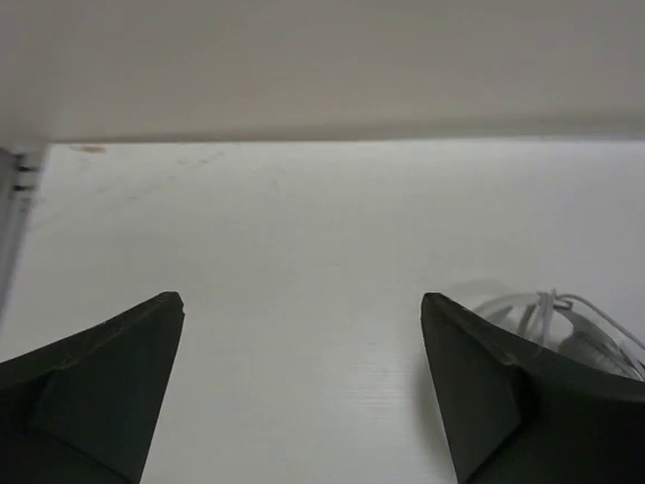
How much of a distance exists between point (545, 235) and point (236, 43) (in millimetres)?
432

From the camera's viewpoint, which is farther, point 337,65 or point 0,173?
point 0,173

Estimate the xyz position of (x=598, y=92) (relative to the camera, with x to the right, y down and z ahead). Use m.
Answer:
(0.348, -0.188, 0.553)

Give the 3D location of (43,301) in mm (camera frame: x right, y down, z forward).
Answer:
(-316, 67, 494)

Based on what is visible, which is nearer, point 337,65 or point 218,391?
point 218,391

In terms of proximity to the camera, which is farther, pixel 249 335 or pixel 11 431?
pixel 249 335

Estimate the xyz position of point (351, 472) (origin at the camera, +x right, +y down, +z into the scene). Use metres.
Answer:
(0.029, 0.225, 0.423)

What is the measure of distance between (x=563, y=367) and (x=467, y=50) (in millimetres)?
482

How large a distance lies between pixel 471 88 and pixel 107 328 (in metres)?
0.53

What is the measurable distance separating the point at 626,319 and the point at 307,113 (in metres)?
0.45

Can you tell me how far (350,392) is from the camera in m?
0.46

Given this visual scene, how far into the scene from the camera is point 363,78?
51.2 cm

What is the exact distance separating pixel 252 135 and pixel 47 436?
541 millimetres

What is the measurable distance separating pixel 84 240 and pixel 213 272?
0.538 ft

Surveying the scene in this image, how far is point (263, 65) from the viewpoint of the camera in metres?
0.49

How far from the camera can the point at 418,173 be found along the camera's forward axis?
0.59 meters

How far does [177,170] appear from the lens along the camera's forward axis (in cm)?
58.0

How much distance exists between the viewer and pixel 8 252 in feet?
1.81

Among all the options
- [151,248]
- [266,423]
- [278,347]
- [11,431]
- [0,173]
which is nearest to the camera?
[11,431]

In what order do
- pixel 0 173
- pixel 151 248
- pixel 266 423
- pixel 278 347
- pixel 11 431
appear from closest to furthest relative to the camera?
1. pixel 11 431
2. pixel 266 423
3. pixel 278 347
4. pixel 151 248
5. pixel 0 173

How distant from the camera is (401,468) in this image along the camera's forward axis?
0.42m

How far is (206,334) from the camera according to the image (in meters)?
0.48

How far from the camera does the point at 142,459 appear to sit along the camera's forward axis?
0.12 meters
